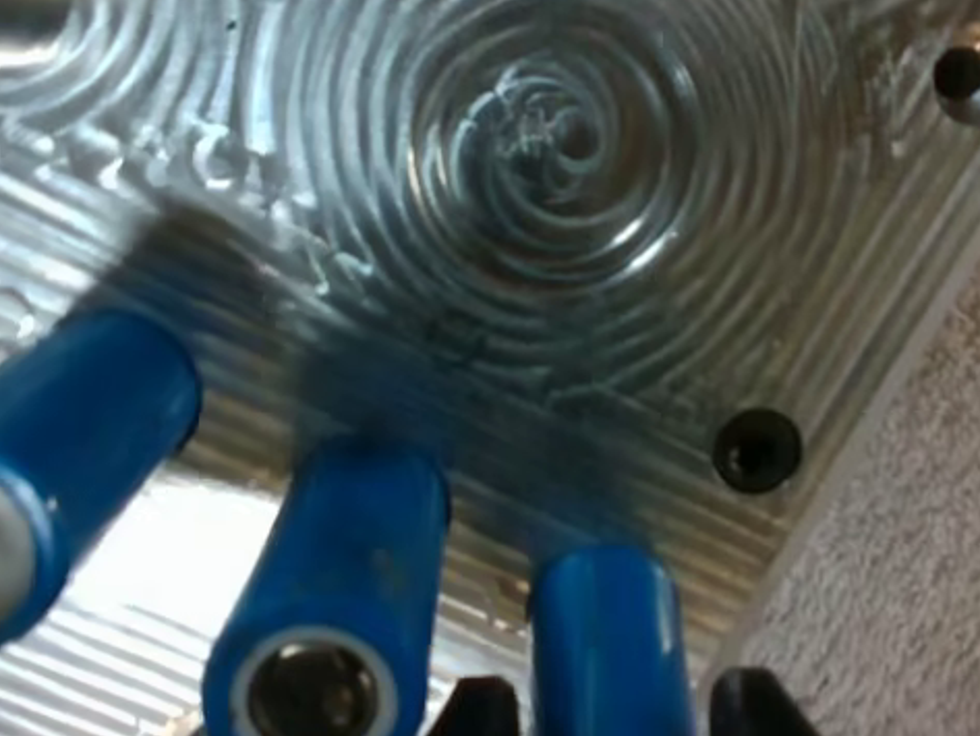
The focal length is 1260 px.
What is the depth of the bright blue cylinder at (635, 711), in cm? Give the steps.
Actual span: about 1.5 cm
Endpoints: (536, 715), (691, 709)
Apparent span = sqrt((691 - 536)^2 + (715 - 709)^2) = 155 px
Distance = focal length * actual span / apparent span = 1260 * 1.5 / 155 = 12.2 cm
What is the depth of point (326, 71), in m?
0.129
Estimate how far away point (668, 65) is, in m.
0.131
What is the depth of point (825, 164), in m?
0.135
